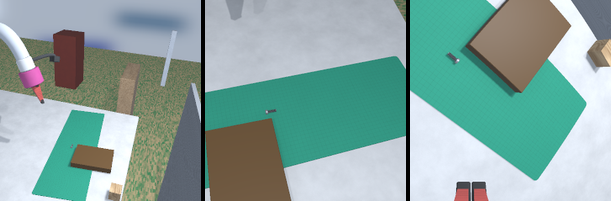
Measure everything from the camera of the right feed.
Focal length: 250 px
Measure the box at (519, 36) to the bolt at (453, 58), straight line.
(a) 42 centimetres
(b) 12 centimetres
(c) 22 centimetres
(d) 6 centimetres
b

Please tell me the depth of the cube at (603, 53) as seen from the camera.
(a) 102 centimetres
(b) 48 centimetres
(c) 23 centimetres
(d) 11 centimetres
b

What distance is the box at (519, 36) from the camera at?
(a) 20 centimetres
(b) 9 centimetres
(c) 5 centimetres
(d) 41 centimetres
d

